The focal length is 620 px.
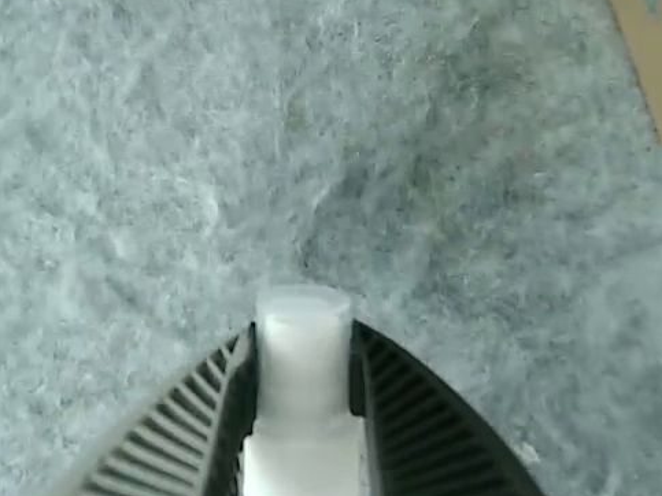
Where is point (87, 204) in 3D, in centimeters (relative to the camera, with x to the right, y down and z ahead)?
(-8.1, -1.4, 20.9)

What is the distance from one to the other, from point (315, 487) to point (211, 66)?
138 mm

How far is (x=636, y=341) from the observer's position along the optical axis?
0.593 feet

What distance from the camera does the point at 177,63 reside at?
20.6cm

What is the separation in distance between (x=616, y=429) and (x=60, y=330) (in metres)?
0.179

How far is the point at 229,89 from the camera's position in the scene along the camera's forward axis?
0.203 meters

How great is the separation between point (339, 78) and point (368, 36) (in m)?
0.016

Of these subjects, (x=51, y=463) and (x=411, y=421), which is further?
(x=51, y=463)

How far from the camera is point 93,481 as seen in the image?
0.088 metres

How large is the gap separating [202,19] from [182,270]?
0.082 meters

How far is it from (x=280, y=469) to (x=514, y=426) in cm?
8.8

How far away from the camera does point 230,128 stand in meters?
0.203

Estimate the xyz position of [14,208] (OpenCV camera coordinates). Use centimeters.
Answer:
(-10.7, -1.3, 21.3)

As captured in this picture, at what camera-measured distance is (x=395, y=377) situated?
11.3cm

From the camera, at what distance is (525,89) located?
189mm

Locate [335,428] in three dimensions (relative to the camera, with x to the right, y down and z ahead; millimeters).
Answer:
(1, 38, 127)

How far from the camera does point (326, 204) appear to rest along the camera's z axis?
7.75 inches

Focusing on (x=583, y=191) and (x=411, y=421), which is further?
(x=583, y=191)

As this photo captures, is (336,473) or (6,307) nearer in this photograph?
(336,473)

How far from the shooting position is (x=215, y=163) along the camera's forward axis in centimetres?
20.3

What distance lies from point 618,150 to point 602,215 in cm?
2.0
